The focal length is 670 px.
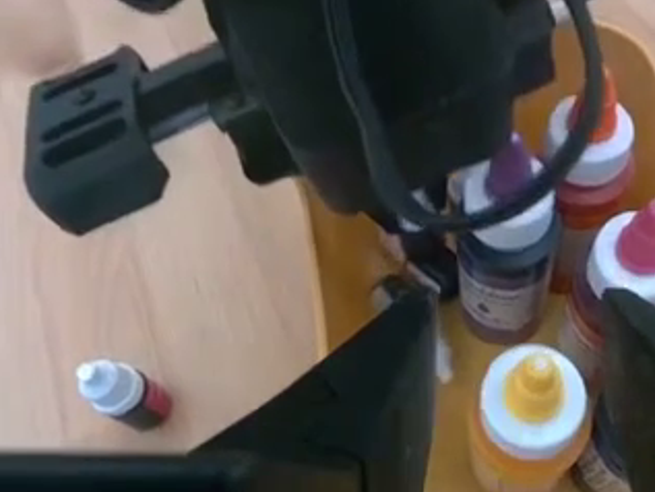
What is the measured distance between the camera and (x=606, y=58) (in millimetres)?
244

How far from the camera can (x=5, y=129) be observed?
0.385 metres

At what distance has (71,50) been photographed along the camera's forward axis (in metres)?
0.405

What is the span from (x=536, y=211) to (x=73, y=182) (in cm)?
12.2

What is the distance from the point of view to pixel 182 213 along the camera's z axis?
0.337 m

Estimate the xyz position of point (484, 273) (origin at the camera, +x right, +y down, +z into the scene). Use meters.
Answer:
(0.051, 0.009, 0.213)

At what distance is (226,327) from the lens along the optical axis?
0.303m

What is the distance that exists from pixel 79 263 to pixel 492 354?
7.60 inches

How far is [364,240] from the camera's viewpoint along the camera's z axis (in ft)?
0.963

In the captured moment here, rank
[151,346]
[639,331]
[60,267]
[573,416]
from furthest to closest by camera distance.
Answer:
[60,267]
[151,346]
[573,416]
[639,331]

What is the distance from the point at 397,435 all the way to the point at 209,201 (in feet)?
0.912

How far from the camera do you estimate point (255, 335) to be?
29.9 cm

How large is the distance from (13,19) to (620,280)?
38.8 centimetres

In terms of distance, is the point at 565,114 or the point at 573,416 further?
the point at 565,114

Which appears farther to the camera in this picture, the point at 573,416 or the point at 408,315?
the point at 573,416

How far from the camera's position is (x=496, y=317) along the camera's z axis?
0.793 feet

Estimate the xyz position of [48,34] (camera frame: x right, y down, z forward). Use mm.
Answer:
(-156, -121, 415)

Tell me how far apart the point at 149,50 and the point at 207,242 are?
0.438ft

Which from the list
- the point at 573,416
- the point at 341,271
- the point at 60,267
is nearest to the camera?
the point at 573,416

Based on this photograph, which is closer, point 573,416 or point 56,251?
point 573,416

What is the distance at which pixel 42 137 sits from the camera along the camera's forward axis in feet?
0.614

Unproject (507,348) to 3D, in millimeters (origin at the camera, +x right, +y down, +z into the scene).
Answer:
(73, 42, 268)

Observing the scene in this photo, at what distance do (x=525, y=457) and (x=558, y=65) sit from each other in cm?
15.8
